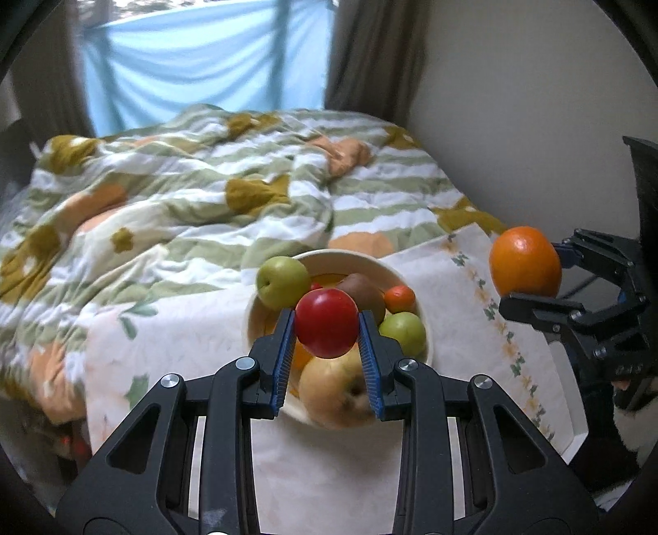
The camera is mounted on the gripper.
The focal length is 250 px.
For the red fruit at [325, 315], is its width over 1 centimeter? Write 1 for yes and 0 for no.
1
